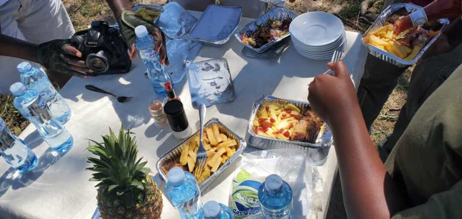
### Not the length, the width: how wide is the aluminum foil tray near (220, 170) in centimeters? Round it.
13 cm.

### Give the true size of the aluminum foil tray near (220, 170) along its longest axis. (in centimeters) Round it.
22 cm.

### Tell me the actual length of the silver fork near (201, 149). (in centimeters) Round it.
18 cm.

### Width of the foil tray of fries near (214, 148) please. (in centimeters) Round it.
12 cm.

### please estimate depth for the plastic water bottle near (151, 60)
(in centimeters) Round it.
114 cm.

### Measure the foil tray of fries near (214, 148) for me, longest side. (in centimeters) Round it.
22 cm.

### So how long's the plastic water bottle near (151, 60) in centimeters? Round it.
21 cm.

